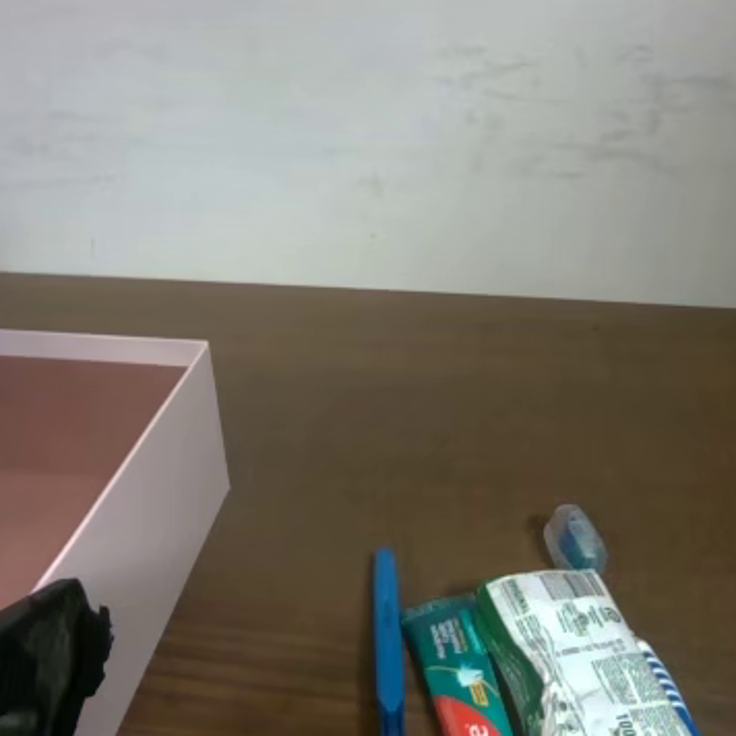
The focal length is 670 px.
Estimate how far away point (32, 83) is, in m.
0.559
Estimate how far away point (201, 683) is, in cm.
27.0
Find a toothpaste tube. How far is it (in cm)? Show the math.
Position in the image: (447, 648)
Opposite edges: (429, 686), (492, 666)
Size in the image = √((492 - 429)² + (686 - 666)²) = 66 px
True size ≈ 2.6 cm
Distance from the camera = focal length × true size / size in the image = 670 × 2.6 / 66 = 26.4 cm
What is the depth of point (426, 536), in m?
0.347
